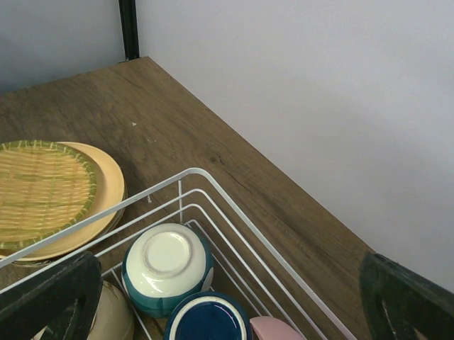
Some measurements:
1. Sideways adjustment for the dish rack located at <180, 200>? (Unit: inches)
left by 2.6 inches
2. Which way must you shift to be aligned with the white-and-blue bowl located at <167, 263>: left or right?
left
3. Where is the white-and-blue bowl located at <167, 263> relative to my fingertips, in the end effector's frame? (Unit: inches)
left by 2.7 inches; down by 6.2 inches; forward by 6.5 inches
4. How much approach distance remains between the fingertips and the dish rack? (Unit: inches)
10.1 inches
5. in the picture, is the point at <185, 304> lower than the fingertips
yes
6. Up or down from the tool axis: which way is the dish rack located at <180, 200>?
down
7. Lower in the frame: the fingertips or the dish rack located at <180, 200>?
the fingertips
